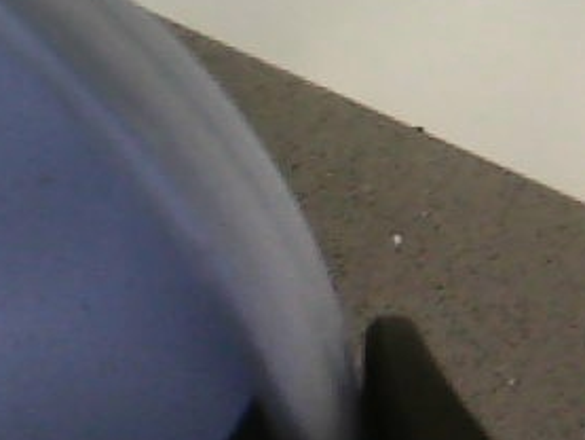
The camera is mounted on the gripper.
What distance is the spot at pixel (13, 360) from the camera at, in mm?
I'd estimate 166 mm.

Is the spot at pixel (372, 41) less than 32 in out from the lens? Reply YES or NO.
YES

